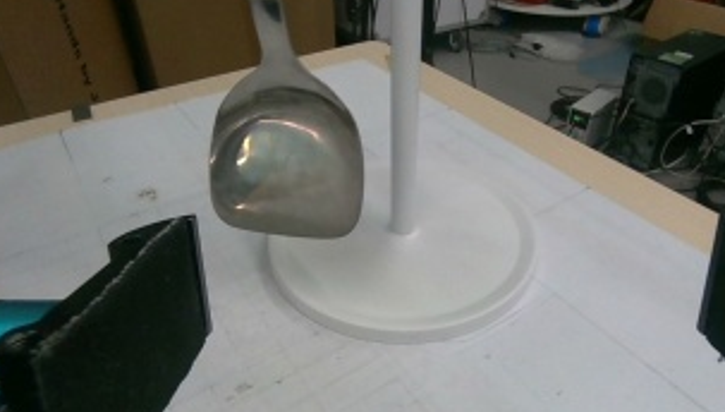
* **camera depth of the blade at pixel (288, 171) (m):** 0.283
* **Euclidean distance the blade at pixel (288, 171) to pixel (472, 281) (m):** 0.157
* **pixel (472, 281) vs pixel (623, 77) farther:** pixel (623, 77)
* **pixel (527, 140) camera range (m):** 0.567
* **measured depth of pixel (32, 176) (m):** 0.517
